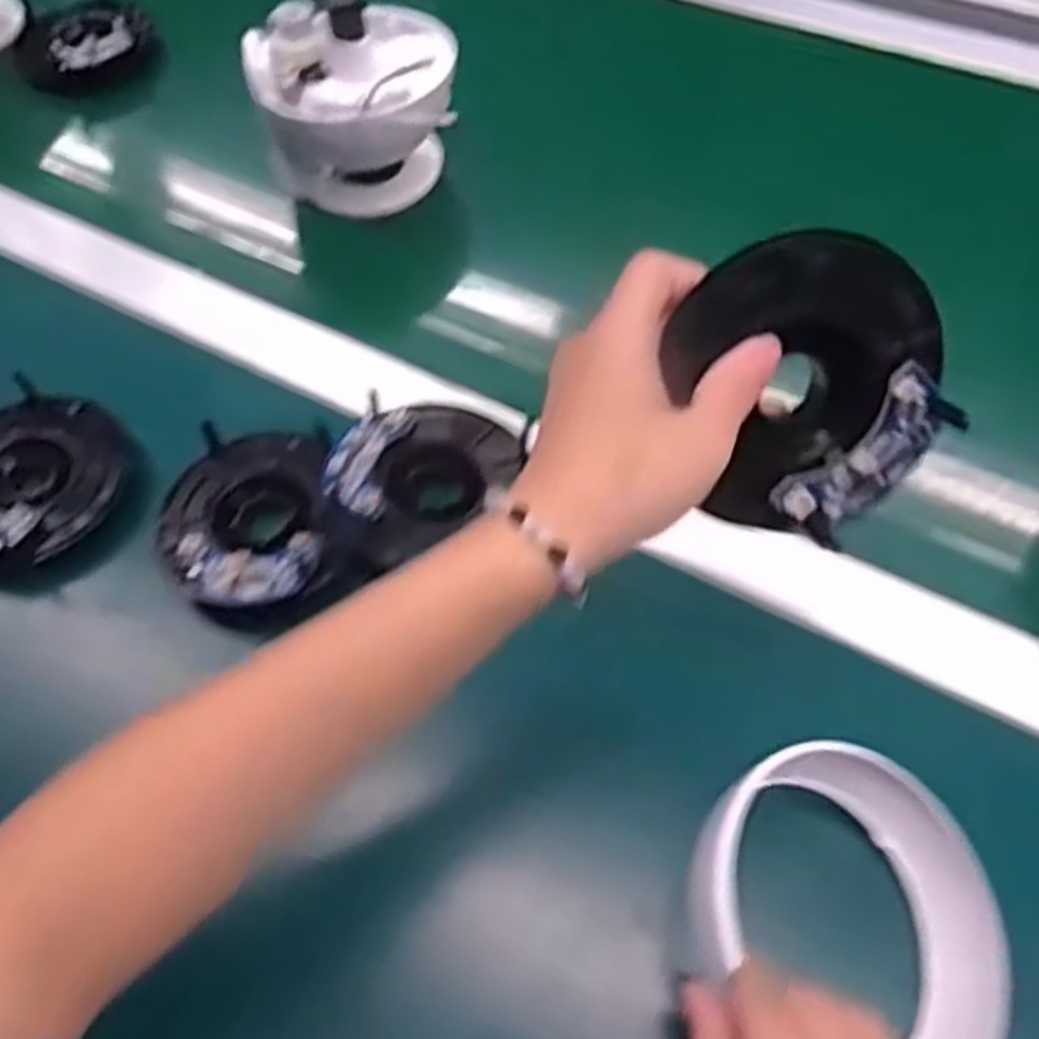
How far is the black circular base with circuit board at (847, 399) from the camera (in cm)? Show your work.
Opposite edges: (824, 227), (824, 548)
Physical size: about 10.8 cm
Size in the image = 548 - 227 = 321 px
Focal length: about 950 px
Depth = focal length * physical size / size in the image = 950 * 10.8 / 321 = 32.0 cm
